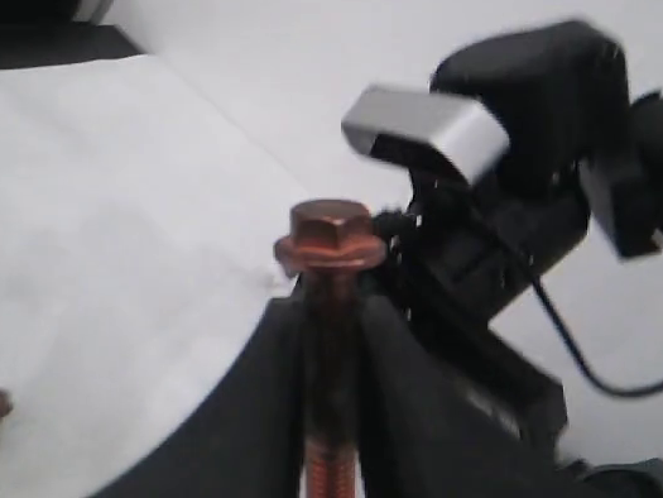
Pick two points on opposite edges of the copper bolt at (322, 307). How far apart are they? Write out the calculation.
True size ≈ 4.1 cm
Opposite edges: (305, 439), (336, 201)
Apparent size = √((336 - 305)² + (439 - 201)²) = 240 px
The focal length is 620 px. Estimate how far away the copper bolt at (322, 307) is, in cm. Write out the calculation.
Depth = focal length × true size / apparent size = 620 × 4.1 / 240 = 10.6 cm
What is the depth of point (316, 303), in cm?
10.3
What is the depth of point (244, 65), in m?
0.720
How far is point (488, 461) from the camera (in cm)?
6.6
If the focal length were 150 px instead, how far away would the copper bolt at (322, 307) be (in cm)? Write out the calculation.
Depth = focal length × true size / apparent size = 150 × 4.1 / 240 = 2.6 cm
